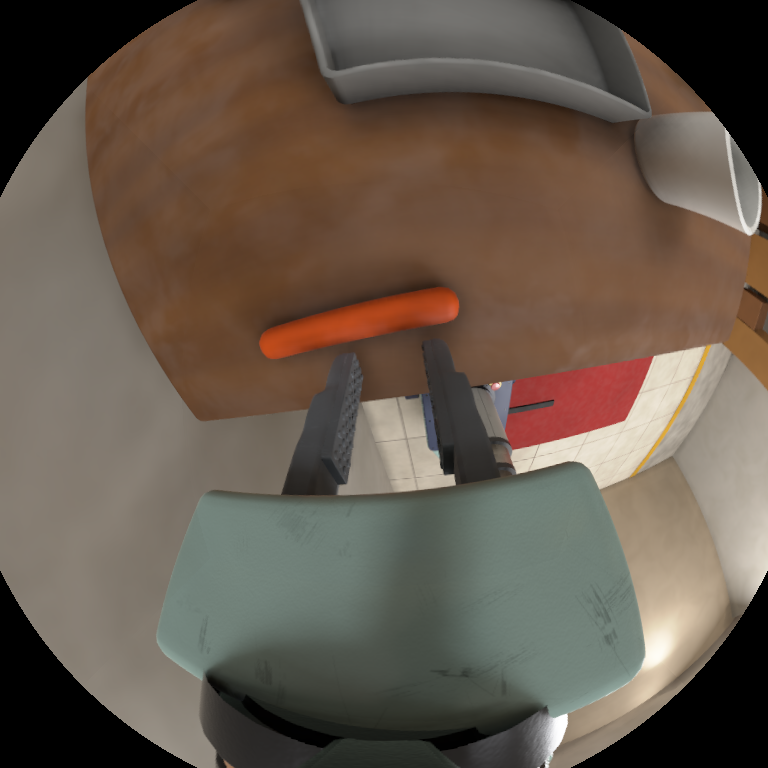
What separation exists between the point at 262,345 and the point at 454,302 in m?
0.093

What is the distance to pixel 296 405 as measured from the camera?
16.1cm

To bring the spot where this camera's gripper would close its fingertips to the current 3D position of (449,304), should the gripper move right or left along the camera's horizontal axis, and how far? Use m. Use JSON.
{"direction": "right", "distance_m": 0.024}

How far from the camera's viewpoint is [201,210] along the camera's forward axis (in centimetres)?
8.4

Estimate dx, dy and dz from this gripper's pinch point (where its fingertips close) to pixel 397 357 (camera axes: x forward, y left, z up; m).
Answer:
(0.004, -0.003, -0.006)

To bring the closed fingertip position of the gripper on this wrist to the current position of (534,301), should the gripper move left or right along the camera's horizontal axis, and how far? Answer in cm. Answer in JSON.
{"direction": "right", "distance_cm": 7.4}

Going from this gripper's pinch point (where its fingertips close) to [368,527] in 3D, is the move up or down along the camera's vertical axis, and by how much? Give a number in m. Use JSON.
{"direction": "down", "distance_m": 0.044}

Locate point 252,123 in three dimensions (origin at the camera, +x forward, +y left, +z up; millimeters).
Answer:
(60, 58, 115)

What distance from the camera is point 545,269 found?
0.101 metres

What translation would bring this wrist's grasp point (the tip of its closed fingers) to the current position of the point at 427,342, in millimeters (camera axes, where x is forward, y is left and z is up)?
(-22, -15, -2)

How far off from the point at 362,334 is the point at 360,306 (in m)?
0.013

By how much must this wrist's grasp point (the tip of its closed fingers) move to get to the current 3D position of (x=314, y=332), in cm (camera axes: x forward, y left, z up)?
(-2.2, 3.5, 0.3)

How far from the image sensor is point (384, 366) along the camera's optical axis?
141 mm

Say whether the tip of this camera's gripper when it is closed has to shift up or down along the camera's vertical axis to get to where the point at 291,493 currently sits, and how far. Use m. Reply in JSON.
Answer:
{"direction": "down", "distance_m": 0.050}

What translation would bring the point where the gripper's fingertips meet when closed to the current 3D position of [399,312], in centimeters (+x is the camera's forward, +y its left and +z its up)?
(-2.8, -0.3, 0.9)

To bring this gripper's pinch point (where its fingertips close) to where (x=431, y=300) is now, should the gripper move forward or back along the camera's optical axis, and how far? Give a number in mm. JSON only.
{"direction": "back", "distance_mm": 31}

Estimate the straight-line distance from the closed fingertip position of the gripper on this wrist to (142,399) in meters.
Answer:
0.279

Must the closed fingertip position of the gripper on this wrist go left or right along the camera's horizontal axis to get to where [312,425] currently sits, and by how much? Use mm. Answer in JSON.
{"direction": "left", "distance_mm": 28}

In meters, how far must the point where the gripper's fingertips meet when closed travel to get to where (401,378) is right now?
0.022

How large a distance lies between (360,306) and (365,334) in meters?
0.013
